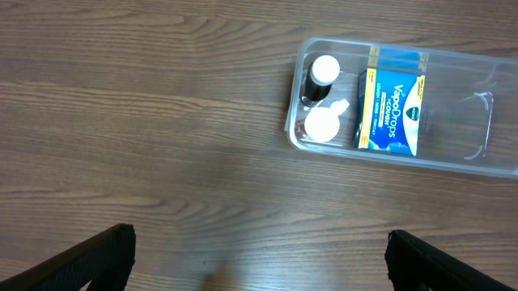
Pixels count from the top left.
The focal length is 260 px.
Query: how far sideways is the dark bottle from the tool tip
Answer in inches. Digits only. Count right as positive.
Result: 2.8
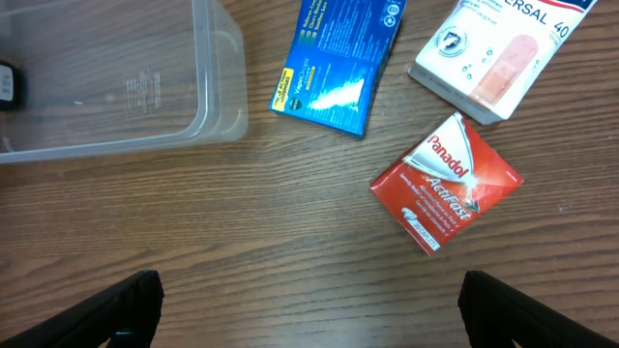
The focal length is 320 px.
Query: how far sideways is the blue box near (346, 28) from the tool tip
Answer in inches. Digits only. Positive means right.
Result: 1.2
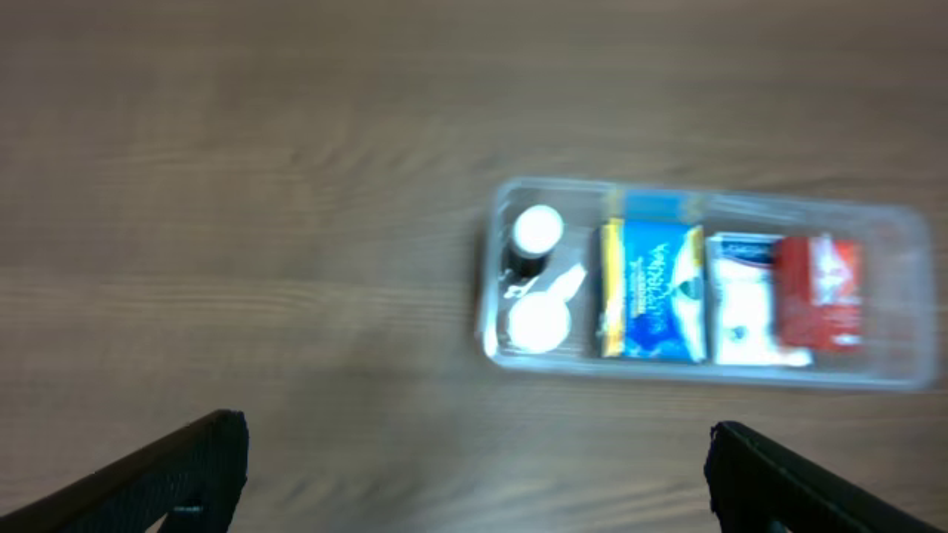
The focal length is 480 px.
Query: how far sideways is the red box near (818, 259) from the tool tip
Answer in inches. Digits only. Use signs: + is right.
Result: 10.3
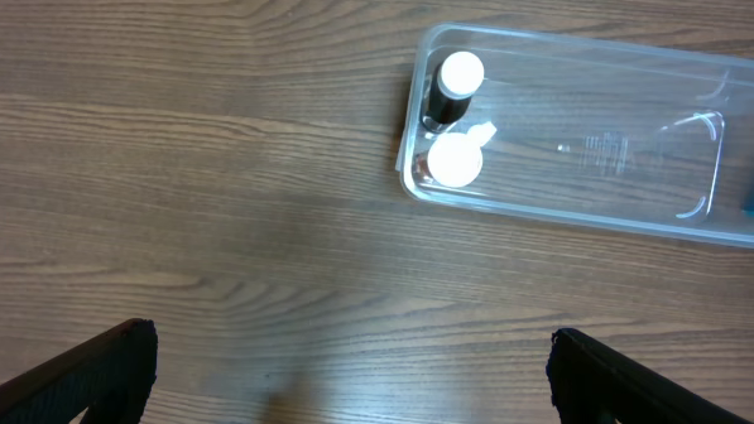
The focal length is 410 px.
Query: how far sideways is the dark bottle from the tool tip
Answer in inches. Digits only. Use signs: + is right.
Result: 2.9
